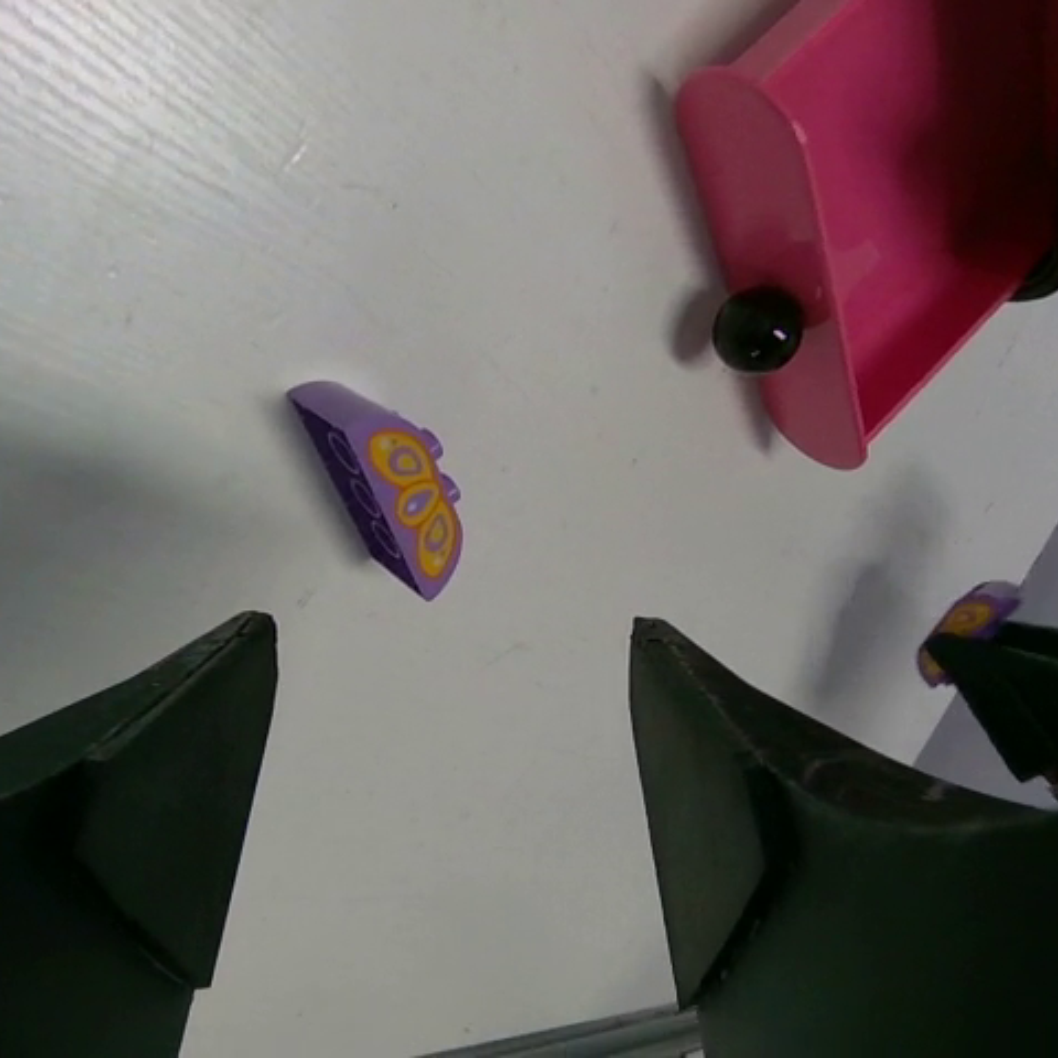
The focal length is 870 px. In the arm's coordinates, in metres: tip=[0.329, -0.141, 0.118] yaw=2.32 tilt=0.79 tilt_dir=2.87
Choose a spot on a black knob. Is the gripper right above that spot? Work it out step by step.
Black knob: pixel (757, 329)
Where the gripper would land: (194, 452)
Offset right in the image ≈ 0.184 m
Offset up in the image ≈ 0.006 m
Image right, in the arm's axes = (cos(yaw), sin(yaw)) = (cos(2.32), sin(2.32)) = (-0.681, 0.732)
Image up, in the arm's axes = (-sin(yaw), cos(yaw)) = (-0.732, -0.681)
Move = offset right * image right + offset up * image up = 0.184 * (-0.681, 0.732) + 0.006 * (-0.732, -0.681) = (-0.130, 0.131) m
New position = tip + move = (0.329, -0.141) + (-0.130, 0.131) = (0.199, -0.010) m
Distance to move = sqrt((-0.130)^2 + 0.131^2) = 0.185 m
Lined up (within 0.02 m)? 0.185 >= 0.02, so no
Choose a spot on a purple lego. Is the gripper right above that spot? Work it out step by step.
Purple lego: pixel (380, 461)
Where the gripper would land: (194, 452)
Offset right in the image ≈ 0.034 m
Offset up in the image ≈ -0.002 m
Image right, in the arm's axes = (cos(yaw), sin(yaw)) = (cos(2.32), sin(2.32)) = (-0.681, 0.732)
Image up, in the arm's axes = (-sin(yaw), cos(yaw)) = (-0.732, -0.681)
Move = offset right * image right + offset up * image up = 0.034 * (-0.681, 0.732) + (-0.002) * (-0.732, -0.681) = (-0.022, 0.026) m
New position = tip + move = (0.329, -0.141) + (-0.022, 0.026) = (0.307, -0.115) m
Distance to move = sqrt((-0.022)^2 + 0.026^2) = 0.034 m
Lined up (within 0.02 m)? 0.034 >= 0.02, so no
